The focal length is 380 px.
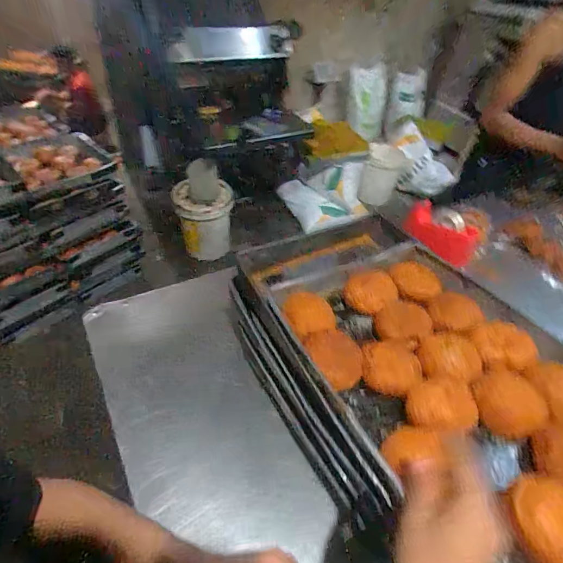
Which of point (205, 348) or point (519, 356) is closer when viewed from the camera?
point (519, 356)

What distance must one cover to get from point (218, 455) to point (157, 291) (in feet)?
1.40

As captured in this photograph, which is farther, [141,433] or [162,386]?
[162,386]

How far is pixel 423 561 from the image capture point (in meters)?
0.26

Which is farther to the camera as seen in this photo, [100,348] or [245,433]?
[100,348]

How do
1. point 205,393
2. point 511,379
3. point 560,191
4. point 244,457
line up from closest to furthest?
point 511,379, point 244,457, point 205,393, point 560,191

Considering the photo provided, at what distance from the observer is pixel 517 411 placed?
0.52 meters

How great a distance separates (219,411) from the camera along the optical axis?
2.168 feet

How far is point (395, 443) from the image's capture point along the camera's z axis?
19.84 inches

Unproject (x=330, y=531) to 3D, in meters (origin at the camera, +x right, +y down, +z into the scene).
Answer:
(0.069, 0.352, 0.530)

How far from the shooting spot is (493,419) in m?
0.51

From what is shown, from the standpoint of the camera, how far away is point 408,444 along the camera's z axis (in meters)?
0.50

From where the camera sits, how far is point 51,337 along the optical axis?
0.63 metres

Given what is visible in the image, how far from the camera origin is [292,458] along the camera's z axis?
23.52 inches

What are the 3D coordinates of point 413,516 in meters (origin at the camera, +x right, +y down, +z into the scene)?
(0.098, 0.175, 0.280)

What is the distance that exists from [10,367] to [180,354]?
0.27m

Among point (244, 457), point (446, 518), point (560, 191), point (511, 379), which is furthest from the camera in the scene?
point (560, 191)

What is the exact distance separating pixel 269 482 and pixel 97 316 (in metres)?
0.50

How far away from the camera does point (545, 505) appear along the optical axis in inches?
15.80

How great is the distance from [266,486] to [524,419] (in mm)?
384

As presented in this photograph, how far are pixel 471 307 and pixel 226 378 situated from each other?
0.46m

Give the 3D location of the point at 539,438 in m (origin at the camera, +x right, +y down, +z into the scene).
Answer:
(0.341, 0.208, 0.497)

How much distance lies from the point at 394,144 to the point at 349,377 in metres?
2.54
